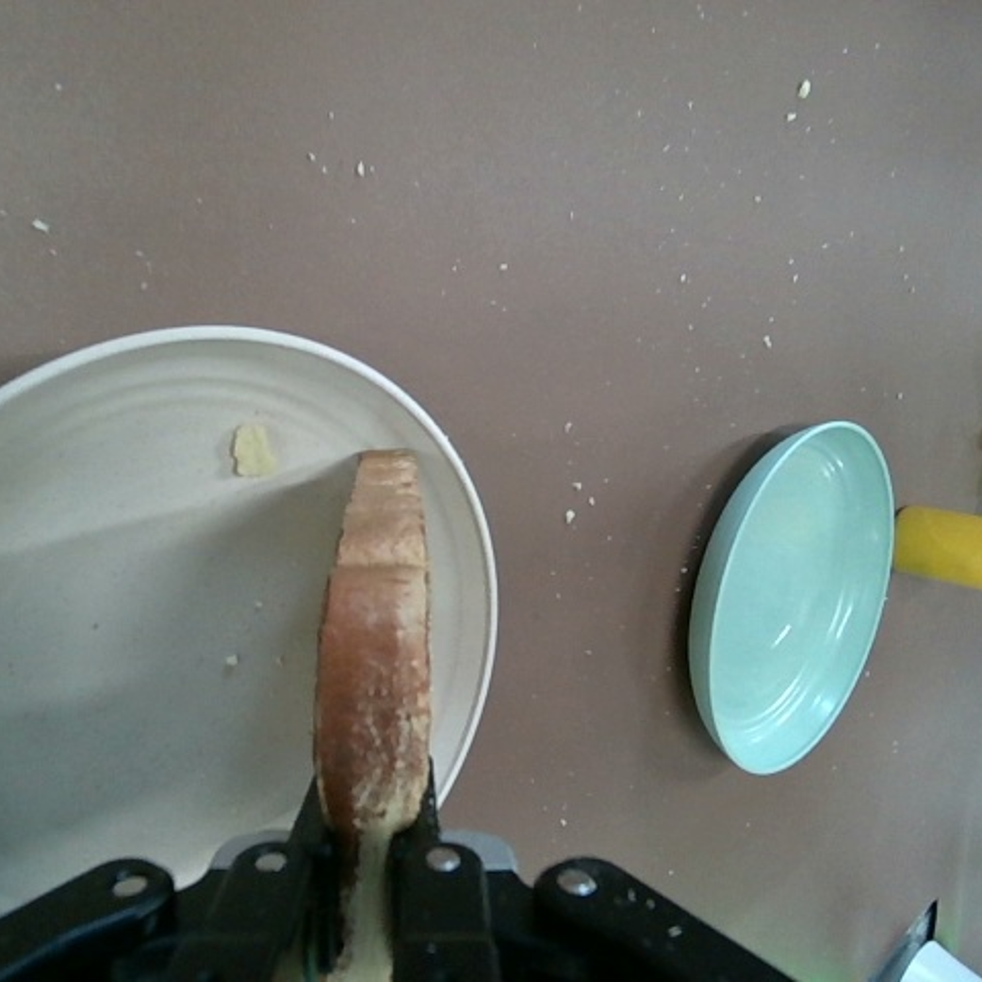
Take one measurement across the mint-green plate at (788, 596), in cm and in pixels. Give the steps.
Physical size: about 19.3 cm
Edges: (741, 768), (838, 421)
Size in pixels = sqrt((838 - 741)^2 + (768 - 421)^2) = 360 px
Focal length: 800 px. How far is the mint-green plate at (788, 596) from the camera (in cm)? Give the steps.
Distance = focal length * physical size / size in pixels = 800 * 19.3 / 360 = 42.9 cm
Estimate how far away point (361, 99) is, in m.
0.243
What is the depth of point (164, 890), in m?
0.110
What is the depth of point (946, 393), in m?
0.570
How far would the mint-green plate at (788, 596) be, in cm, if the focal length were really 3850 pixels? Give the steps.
Distance = focal length * physical size / size in pixels = 3850 * 19.3 / 360 = 206.4 cm
